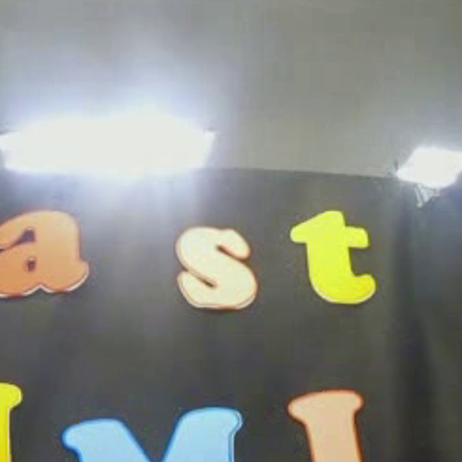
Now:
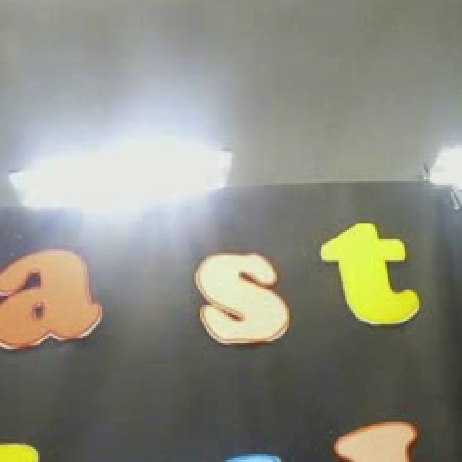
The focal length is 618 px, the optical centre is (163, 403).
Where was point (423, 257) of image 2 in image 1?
[383, 246]
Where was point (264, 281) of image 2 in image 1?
[238, 255]
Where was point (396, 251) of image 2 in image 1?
[360, 239]
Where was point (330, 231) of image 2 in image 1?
[302, 215]
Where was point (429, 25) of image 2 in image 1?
[423, 31]
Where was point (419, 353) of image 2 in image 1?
[372, 331]
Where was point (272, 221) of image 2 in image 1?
[249, 201]
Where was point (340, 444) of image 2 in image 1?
[293, 405]
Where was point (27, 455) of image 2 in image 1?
[11, 394]
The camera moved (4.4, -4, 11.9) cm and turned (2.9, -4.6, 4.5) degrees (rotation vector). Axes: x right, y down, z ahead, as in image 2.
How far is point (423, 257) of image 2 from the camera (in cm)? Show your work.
Match in image 1: (383, 246)
Lens distortion: too large to triangulate
Depth by eye ≈ 119.2 cm
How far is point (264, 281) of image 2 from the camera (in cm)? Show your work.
Match in image 1: (238, 255)
Lens distortion: too large to triangulate
Depth by eye ≈ 122.8 cm
